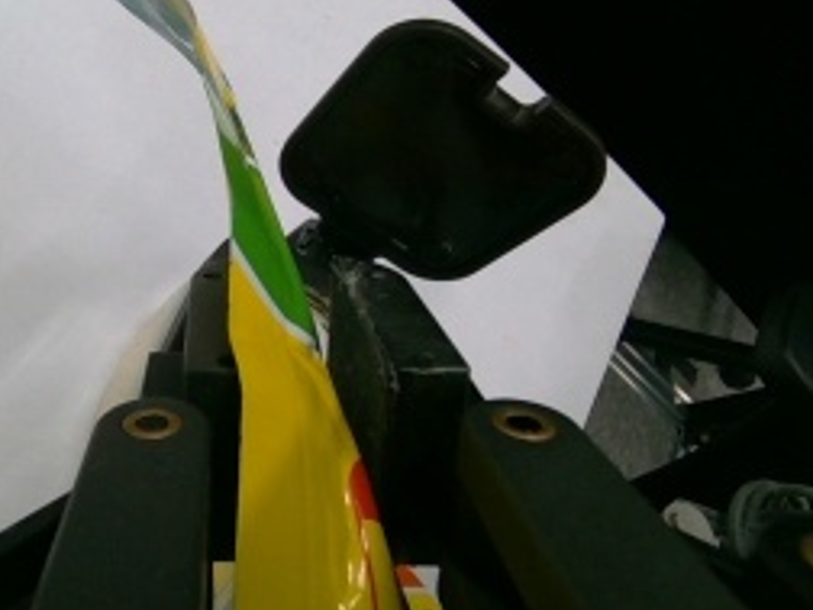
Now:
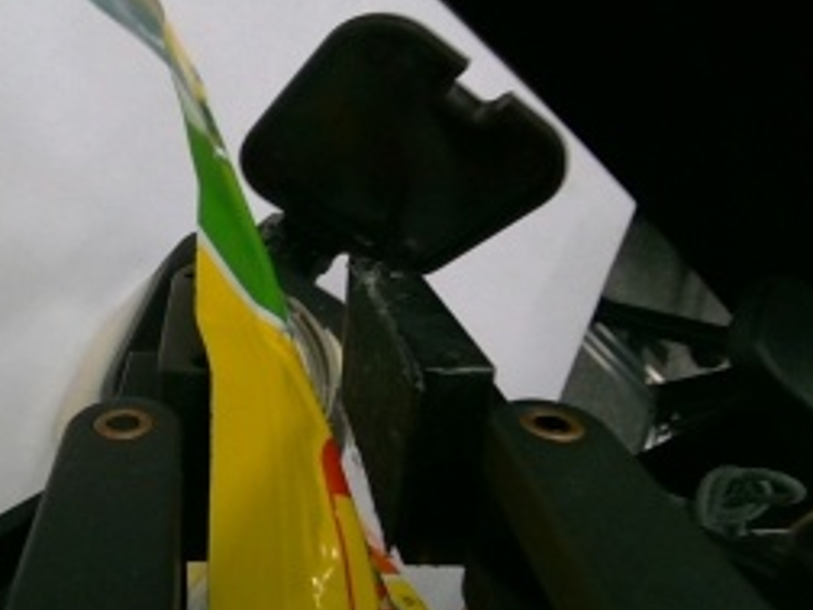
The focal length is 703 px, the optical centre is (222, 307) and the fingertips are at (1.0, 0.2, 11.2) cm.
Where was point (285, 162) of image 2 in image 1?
[324, 168]
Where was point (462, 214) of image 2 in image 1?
[499, 217]
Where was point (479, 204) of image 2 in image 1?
[516, 208]
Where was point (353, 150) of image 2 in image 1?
[391, 154]
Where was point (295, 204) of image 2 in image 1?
[333, 210]
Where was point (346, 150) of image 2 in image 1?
[385, 154]
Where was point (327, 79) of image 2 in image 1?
[367, 84]
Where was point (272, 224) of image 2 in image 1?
[310, 228]
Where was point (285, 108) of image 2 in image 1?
[324, 114]
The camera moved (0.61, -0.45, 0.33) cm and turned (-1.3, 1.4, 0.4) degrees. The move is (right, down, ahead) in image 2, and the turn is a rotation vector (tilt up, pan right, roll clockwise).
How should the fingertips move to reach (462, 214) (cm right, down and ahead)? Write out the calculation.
In image 1: (499, 217)
Lens distortion: small
Corrected for the turn = (499, 217) rotated by (1.3, -1.4, -0.4) degrees = (480, 200)
Disparity in x = 480 - 462 = 18 px
Pixels from centre = 480 - 222 = 258 px
Depth = (focal length * move right - pixels from centre * move ahead) / disparity = (703 * 0.61 - 258 * 0.33) / 18 = (428.83 - 85.14) / 18 = 343.69 / 18 = 19.1 cm
Right of the camera = (x - centre x) * depth / focal length = (462 - 222) * 19.1 / 703 = 6.5 cm
Down from the camera = (y - centre y) * depth / focal length = (214 - 307) * 19.1 / 703 = -2.5 cm
From the fingertips = (right, down, depth) - fingertips = (6.5, -2.5, 19.1) - (1.0, 0.2, 11.2) = (5.5, -2.7, 7.9) cm
If I closed now, would that point be between the fingertips? no
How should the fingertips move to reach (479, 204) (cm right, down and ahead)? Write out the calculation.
In image 1: (516, 208)
Lens distortion: small
Corrected for the turn = (516, 208) rotated by (1.3, -1.4, -0.4) degrees = (496, 191)
Disparity in x = 496 - 479 = 17 px
Pixels from centre = 496 - 222 = 274 px
Depth = (focal length * move right - pixels from centre * move ahead) / disparity = (703 * 0.61 - 274 * 0.33) / 17 = (428.83 - 90.42) / 17 = 338.41 / 17 = 19.9 cm
Right of the camera = (x - centre x) * depth / focal length = (479 - 222) * 19.9 / 703 = 7.3 cm
Down from the camera = (y - centre y) * depth / focal length = (204 - 307) * 19.9 / 703 = -2.9 cm
From the fingertips = (right, down, depth) - fingertips = (7.3, -2.9, 19.9) - (1.0, 0.2, 11.2) = (6.3, -3.1, 8.7) cm
If I closed now, would that point be between the fingertips? no
